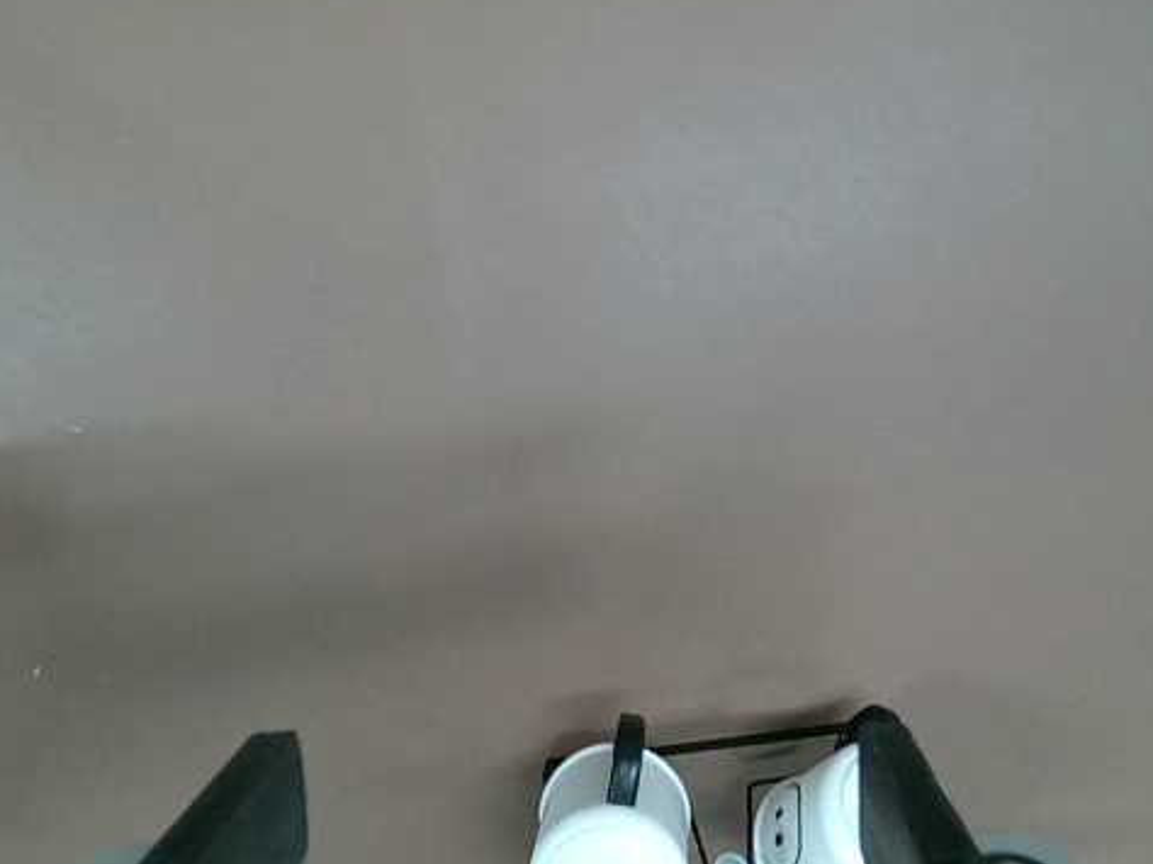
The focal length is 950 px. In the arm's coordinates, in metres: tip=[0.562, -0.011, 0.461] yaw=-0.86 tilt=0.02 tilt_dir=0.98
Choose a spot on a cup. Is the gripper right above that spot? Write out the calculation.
Cup: at (609, 857)
Where the gripper would land: (627, 426)
Error right in the image ~ -0.011 m
Error up in the image ~ -0.215 m
Image right, in the arm's axes = (cos(yaw), sin(yaw)) = (cos(-0.86), sin(-0.86)) = (0.652, -0.758)
Image up, in the arm's axes = (-sin(yaw), cos(yaw)) = (0.758, 0.652)
Move = error right * image right + error up * image up = -0.011 * (0.652, -0.758) + (-0.215) * (0.758, 0.652) = (-0.170, -0.132) m
Target = tip + move = (0.562, -0.011) + (-0.170, -0.132) = (0.392, -0.143) m
Length of the move = sqrt((-0.170)**2 + (-0.132)**2) = 0.215 m
Lined up (within 0.02 m)? 0.215 >= 0.02, so no
